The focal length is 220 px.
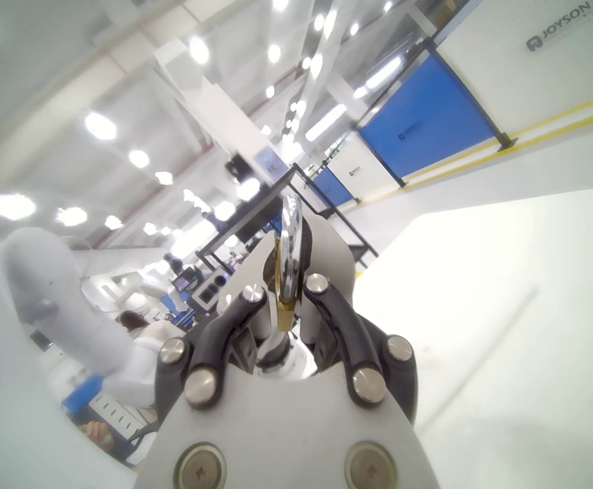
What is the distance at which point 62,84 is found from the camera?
2.94 meters

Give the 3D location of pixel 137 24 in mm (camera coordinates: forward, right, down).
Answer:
(3033, -2280, -3163)

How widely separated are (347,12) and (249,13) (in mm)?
2045

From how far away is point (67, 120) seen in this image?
3.05 meters

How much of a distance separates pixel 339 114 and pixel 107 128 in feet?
17.51

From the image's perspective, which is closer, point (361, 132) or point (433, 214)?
point (433, 214)

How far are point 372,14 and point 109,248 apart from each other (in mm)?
8902

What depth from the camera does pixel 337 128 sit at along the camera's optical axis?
6.20m

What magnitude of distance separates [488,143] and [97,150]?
5.80 m

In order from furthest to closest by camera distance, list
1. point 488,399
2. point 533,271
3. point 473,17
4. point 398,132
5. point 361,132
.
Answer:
point 361,132 → point 398,132 → point 473,17 → point 533,271 → point 488,399

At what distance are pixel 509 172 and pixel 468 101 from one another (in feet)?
2.65

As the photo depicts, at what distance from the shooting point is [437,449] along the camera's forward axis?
223 millimetres

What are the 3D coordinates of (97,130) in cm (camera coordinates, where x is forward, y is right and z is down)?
(361.3, -329.5, -180.2)

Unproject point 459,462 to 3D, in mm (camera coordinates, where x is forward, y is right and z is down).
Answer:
(199, 171, 229)

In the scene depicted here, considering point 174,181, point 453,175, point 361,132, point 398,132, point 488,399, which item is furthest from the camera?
point 174,181

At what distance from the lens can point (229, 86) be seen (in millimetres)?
4606

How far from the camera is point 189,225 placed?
20.266 ft

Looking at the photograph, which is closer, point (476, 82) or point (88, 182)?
point (476, 82)

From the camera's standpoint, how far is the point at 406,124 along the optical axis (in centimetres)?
259.4

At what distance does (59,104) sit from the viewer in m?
2.98

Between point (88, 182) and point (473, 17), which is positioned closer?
point (473, 17)

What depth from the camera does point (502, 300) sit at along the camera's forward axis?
300 millimetres

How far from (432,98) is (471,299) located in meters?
2.56
